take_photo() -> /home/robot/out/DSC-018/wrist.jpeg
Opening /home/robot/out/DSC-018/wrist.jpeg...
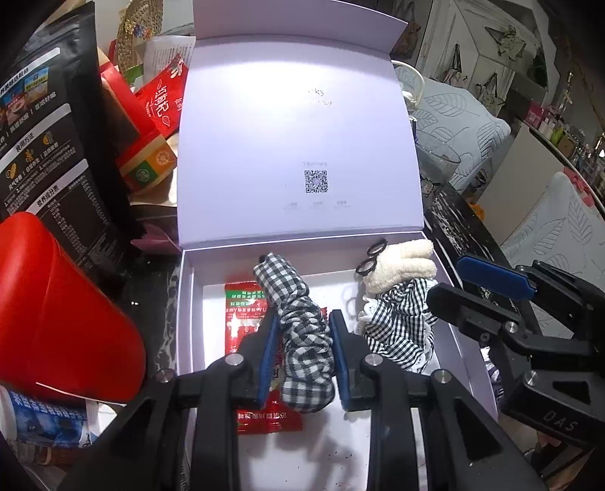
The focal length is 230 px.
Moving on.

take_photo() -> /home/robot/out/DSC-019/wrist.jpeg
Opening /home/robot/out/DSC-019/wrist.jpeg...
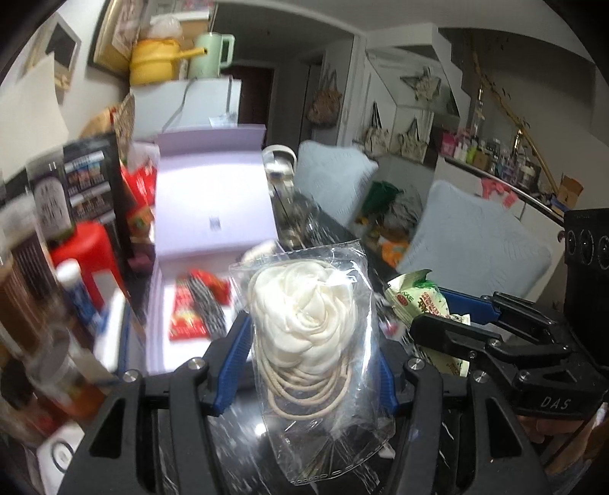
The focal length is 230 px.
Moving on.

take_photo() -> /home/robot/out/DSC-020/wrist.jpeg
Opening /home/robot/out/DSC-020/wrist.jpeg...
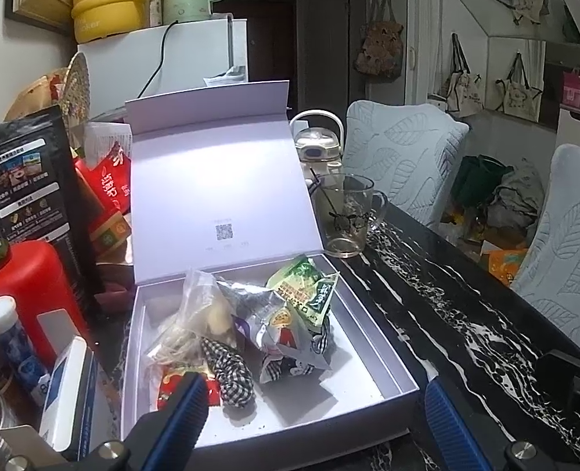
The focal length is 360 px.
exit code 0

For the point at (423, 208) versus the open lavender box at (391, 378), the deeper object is the point at (423, 208).
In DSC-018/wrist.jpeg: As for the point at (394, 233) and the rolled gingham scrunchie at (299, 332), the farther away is the point at (394, 233).
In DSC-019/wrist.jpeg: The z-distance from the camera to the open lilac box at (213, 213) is 15.5 inches.
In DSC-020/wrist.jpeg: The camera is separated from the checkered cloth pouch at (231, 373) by 11.4 inches.
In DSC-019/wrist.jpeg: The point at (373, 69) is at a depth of 62.1 inches.
